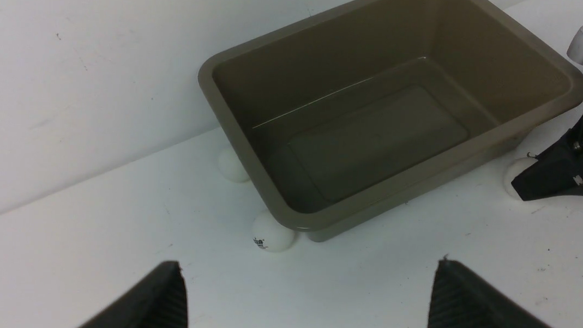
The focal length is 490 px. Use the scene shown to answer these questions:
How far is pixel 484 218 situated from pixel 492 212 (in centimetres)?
1.1

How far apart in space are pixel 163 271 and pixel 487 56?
19.42 inches

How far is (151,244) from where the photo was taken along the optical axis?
1.572ft

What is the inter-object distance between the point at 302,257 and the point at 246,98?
7.23 inches

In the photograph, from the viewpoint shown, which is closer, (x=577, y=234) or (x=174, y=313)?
(x=174, y=313)

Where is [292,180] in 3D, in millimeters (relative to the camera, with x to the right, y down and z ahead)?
(1, 17, 508)

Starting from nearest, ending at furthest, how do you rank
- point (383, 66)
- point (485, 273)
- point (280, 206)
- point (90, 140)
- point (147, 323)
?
point (147, 323) < point (280, 206) < point (485, 273) < point (90, 140) < point (383, 66)

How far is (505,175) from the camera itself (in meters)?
0.483

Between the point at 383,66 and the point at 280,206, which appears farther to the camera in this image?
the point at 383,66

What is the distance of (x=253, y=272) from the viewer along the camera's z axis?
45.2 cm

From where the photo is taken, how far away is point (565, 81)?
44.2cm

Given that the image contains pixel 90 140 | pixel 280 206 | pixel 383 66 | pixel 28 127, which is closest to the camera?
pixel 280 206

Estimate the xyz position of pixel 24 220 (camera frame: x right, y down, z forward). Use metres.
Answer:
(-0.273, 0.058, 0.509)

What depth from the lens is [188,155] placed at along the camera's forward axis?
0.545 metres

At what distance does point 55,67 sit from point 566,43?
56.8 centimetres

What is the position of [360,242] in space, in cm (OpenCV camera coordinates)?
(6.5, 7.4, 45.9)

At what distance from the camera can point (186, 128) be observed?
0.557 m

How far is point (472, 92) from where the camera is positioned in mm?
554

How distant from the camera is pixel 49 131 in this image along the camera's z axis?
479mm

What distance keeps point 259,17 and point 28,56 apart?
0.695ft

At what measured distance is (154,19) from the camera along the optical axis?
44.8cm

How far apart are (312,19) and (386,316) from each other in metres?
0.305

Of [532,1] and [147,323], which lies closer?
[147,323]
